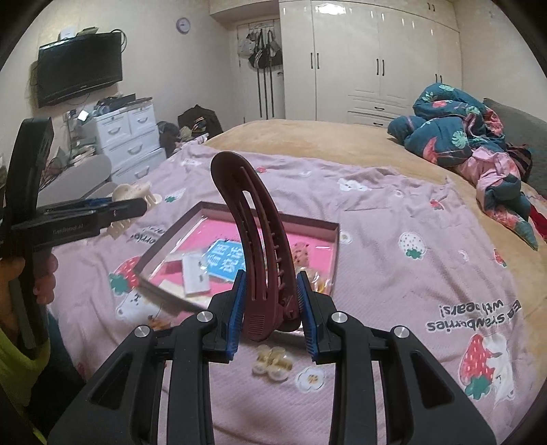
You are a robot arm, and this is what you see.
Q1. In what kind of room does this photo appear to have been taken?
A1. It appears to have been taken in a bedroom.

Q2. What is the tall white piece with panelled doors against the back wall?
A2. It looks like a wardrobe or built-in cupboard.

Q3. Does the gap between the lens and the point at (378, 171) exceed 100 centimeters?
A3. No

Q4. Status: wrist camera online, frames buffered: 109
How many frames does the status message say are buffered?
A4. The status message says 109 frames are buffered.

Q5. The point at (235, 60) is how far from the camera (cm)?
A5. Around 256.0 centimeters

Q6. the depth at the spot at (255, 240) (cm)?
A6. Around 11.1 centimeters

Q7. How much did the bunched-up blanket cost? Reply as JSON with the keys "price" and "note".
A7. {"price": null, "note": "The photo can't show what the blanket cost."}

